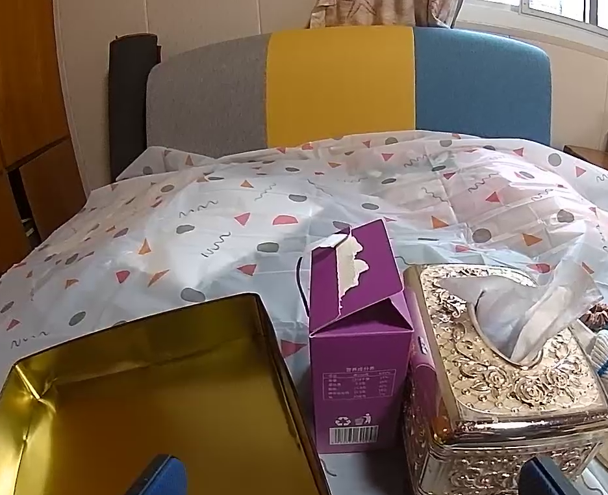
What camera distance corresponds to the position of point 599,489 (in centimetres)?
19.5

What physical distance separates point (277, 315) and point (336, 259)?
0.184 meters

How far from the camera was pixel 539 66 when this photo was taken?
893 millimetres

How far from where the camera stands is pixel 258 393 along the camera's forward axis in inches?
12.95

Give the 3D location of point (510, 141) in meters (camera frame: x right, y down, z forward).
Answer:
(0.459, -0.268, 0.817)

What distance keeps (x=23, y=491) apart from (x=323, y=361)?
304mm

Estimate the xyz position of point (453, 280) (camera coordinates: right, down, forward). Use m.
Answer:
(0.111, 0.022, 0.282)

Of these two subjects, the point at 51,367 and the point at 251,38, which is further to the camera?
the point at 251,38

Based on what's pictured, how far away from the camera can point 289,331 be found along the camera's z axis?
404 mm

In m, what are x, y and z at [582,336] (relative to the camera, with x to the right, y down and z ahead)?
(0.265, 0.073, 0.308)

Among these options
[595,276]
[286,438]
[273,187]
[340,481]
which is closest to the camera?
[340,481]

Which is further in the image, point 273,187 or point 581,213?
point 273,187

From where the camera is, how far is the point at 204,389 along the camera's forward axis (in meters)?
0.339

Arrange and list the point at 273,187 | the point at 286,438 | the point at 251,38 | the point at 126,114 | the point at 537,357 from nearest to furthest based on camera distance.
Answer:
1. the point at 537,357
2. the point at 286,438
3. the point at 273,187
4. the point at 251,38
5. the point at 126,114

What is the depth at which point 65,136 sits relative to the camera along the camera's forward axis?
137.6cm

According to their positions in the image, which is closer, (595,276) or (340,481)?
(340,481)

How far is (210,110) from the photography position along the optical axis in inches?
42.08

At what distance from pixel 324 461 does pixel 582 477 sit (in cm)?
20.3

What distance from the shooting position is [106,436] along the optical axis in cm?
29.7

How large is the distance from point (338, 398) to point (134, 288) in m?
0.371

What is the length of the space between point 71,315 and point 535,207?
27.87 inches

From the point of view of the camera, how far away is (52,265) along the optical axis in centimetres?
64.6

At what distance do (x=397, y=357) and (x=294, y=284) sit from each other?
0.266 metres
